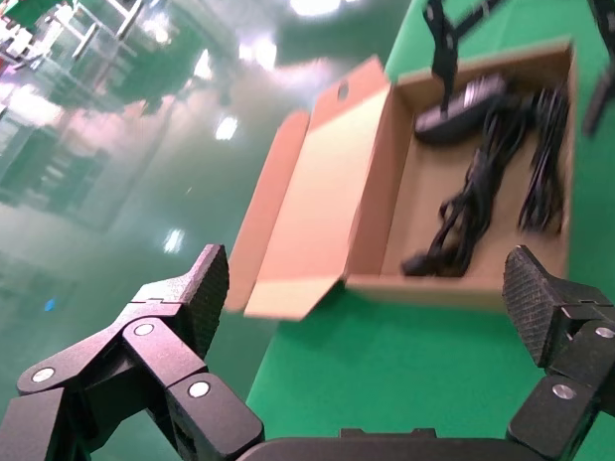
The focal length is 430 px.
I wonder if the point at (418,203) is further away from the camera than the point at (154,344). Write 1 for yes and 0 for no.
1

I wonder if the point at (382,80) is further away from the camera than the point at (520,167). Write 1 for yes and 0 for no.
1

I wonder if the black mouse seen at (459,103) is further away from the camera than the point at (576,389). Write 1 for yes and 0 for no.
1

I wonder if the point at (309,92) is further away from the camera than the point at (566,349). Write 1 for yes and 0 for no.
1

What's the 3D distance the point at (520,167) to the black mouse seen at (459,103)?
Around 3.6 inches.

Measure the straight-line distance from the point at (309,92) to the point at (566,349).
Around 77.5 inches.

